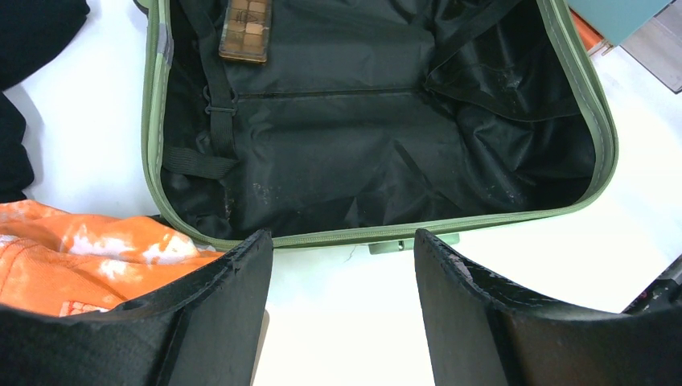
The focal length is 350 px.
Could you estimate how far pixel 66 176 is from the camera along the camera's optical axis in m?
0.36

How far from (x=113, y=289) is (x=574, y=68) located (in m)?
0.43

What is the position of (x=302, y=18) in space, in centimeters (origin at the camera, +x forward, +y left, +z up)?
(44.5, 5.6, 22.7)

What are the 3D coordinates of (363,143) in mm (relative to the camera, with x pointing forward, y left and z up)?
(384, -18, 56)

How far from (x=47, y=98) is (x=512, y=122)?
523 mm

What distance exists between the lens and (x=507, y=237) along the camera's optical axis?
0.40 meters

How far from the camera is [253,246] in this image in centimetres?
12.1

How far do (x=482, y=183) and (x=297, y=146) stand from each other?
208 millimetres

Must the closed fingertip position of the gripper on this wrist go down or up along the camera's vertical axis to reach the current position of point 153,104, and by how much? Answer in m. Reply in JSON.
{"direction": "up", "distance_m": 0.090}

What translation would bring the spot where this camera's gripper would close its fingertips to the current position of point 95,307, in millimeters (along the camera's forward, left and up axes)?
(31, 130, -41)

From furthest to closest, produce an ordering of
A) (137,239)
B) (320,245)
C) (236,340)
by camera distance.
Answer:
(320,245) → (137,239) → (236,340)

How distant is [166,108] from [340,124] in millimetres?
179

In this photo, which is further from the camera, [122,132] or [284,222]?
[122,132]

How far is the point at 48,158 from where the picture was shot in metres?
0.36

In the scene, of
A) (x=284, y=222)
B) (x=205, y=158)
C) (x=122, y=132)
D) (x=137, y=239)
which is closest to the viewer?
(x=137, y=239)

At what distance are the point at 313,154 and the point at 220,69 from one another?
0.15 m

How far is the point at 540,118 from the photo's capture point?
382 mm

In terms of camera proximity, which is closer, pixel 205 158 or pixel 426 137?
pixel 205 158

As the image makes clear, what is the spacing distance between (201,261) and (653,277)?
1.639 feet

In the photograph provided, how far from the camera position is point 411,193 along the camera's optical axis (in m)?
0.37

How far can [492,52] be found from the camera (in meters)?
0.43

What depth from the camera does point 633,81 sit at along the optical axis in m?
0.50

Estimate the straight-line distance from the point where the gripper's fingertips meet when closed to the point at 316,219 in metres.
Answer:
0.21

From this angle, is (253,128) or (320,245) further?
(253,128)

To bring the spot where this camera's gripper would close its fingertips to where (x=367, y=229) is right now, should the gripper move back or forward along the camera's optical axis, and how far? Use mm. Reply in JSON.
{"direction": "forward", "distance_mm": 120}

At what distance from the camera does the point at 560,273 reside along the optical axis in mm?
396

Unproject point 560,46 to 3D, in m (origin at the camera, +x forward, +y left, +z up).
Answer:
(0.361, -0.224, 0.156)
